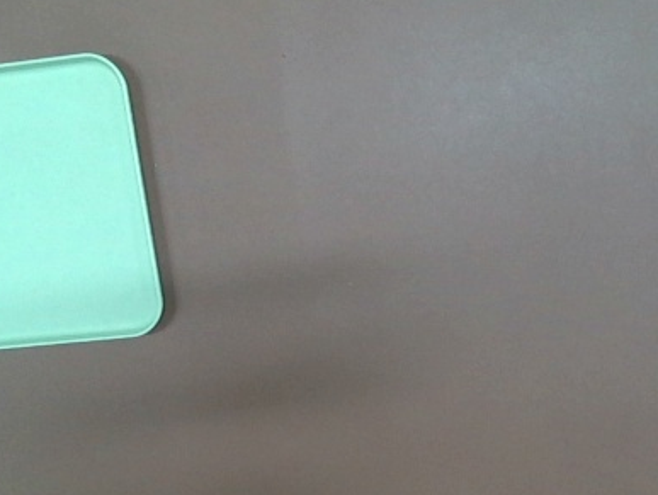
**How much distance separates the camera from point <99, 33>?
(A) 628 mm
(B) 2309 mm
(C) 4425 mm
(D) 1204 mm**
(A)

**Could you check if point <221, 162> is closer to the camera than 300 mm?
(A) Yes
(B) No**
(B)

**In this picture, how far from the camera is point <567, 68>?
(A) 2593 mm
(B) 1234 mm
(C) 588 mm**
(C)

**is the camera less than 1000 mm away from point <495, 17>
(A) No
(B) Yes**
(B)

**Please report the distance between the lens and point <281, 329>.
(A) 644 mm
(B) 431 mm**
(A)

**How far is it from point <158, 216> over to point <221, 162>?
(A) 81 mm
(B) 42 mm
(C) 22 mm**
(A)

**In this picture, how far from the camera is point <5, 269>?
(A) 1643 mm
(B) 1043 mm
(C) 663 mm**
(C)

